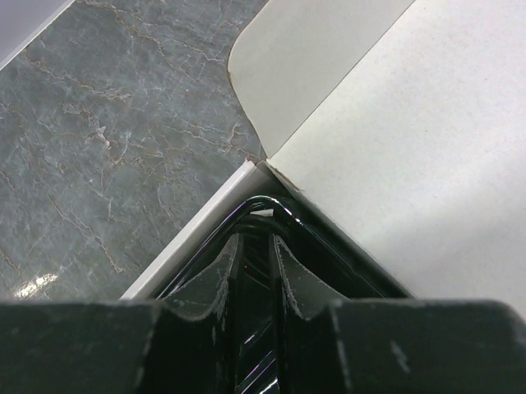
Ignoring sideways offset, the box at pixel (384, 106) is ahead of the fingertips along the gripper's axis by 34 mm.
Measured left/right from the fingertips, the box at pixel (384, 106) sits 53 mm to the right.
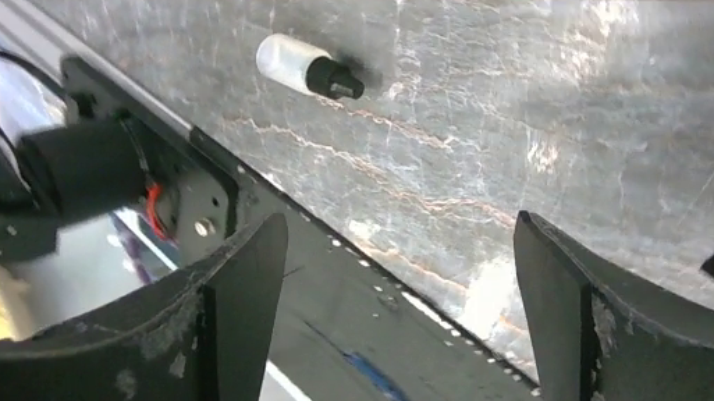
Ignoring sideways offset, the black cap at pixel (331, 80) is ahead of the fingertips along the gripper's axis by 88 mm.
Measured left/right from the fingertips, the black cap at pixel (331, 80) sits 29 mm to the left.
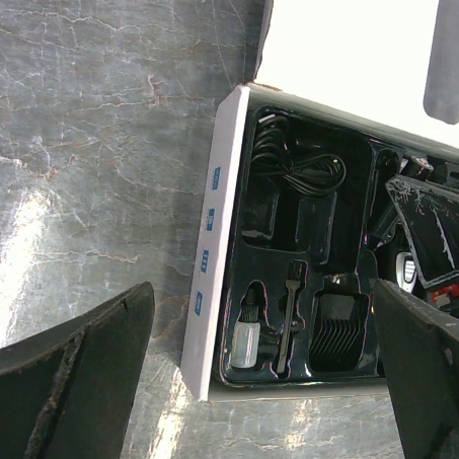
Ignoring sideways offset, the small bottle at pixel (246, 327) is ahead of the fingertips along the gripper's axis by 47 mm.
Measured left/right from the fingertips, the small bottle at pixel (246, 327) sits 12 mm to the left.
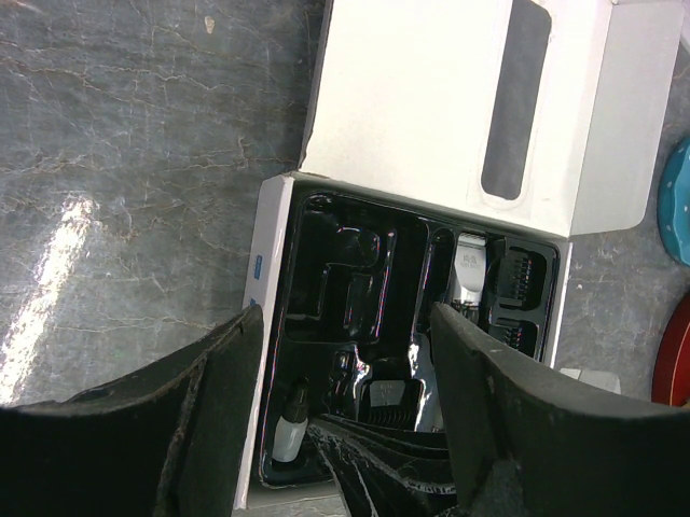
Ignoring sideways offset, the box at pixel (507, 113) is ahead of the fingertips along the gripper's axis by 210 mm.
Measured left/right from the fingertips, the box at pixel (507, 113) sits 121 mm to the right.
